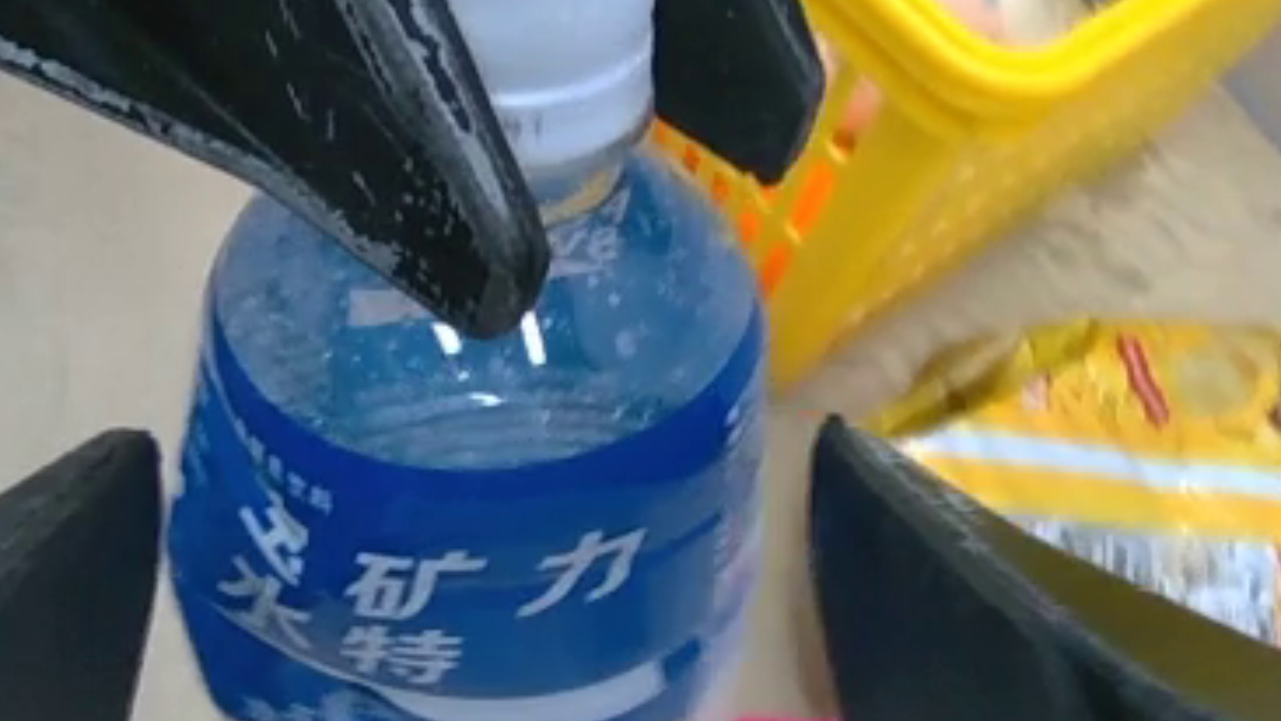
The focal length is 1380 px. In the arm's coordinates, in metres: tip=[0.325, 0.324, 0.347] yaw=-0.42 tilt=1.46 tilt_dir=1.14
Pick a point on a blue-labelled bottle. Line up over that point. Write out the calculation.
Blue-labelled bottle: at (467, 558)
Spot straight below the gripper: (476, 456)
Gap right in the picture ≈ -0.001 m
Gap up in the picture ≈ -0.012 m
Picture right, in the arm's axes = (cos(yaw), sin(yaw)) = (cos(-0.42), sin(-0.42)) = (0.913, -0.408)
Picture up, in the arm's axes = (-sin(yaw), cos(yaw)) = (0.408, 0.913)
Move = gap right × picture right + gap up × picture up = -0.001 × (0.913, -0.408) + (-0.012) × (0.408, 0.913) = (-0.006, -0.011) m
Target = tip + move = (0.325, 0.324) + (-0.006, -0.011) = (0.319, 0.313) m
Distance to move = √((-0.006)² + (-0.011)²) = 0.013 m
Lined up to begin with (within 0.02 m)? 0.013 < 0.02, so yes
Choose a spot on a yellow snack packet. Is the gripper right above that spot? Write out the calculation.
Yellow snack packet: at (1237, 470)
Spot straight below the gripper: (476, 456)
Gap right in the picture ≈ 0.289 m
Gap up in the picture ≈ 0.148 m
Picture right, in the arm's axes = (cos(yaw), sin(yaw)) = (cos(-0.42), sin(-0.42)) = (0.913, -0.408)
Picture up, in the arm's axes = (-sin(yaw), cos(yaw)) = (0.408, 0.913)
Move = gap right × picture right + gap up × picture up = 0.289 × (0.913, -0.408) + 0.148 × (0.408, 0.913) = (0.324, 0.017) m
Target = tip + move = (0.325, 0.324) + (0.324, 0.017) = (0.649, 0.341) m
Distance to move = √(0.324² + 0.017²) = 0.324 m
Lined up (within 0.02 m)? 0.324 ≥ 0.02, so no
